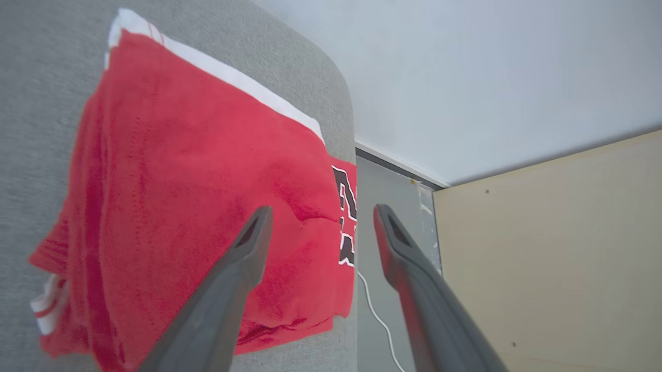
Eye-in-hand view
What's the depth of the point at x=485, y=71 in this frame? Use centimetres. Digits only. 50.2
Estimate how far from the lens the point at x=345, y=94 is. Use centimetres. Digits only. 35.4
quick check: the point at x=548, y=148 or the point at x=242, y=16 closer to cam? point at x=242, y=16
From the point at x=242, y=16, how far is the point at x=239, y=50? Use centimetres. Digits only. 4.8
